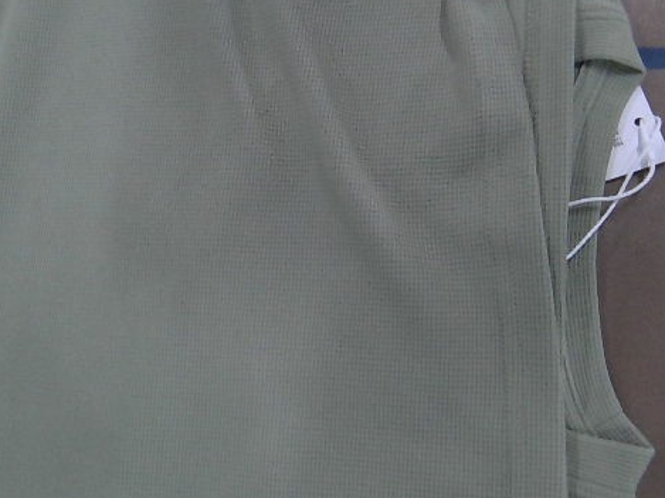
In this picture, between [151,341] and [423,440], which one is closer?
[423,440]

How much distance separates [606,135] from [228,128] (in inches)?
6.78

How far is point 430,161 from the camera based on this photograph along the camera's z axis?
0.302m

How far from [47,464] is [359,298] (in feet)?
0.566

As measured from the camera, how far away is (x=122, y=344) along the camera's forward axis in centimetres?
31.6

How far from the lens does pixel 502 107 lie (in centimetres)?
29.8

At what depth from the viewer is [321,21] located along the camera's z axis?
31.8cm

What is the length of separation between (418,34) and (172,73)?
124 millimetres

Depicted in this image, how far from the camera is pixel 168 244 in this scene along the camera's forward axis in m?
0.318

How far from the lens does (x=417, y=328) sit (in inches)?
11.57

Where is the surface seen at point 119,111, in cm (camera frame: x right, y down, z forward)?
(-10.9, -7.1, 32.9)

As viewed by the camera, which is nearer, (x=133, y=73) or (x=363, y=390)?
(x=363, y=390)

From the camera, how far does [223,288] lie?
0.312 m

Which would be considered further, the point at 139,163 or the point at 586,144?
the point at 139,163

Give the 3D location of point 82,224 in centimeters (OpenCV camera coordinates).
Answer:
(-12.7, -1.2, 32.6)

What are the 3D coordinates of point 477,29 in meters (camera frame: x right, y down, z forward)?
(0.066, -0.101, 0.304)

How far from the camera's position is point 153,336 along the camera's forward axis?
0.314 meters

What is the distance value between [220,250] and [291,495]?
0.117 meters

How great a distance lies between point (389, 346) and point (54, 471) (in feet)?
0.568

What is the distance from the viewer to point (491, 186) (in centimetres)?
29.7

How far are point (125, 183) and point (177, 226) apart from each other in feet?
0.119
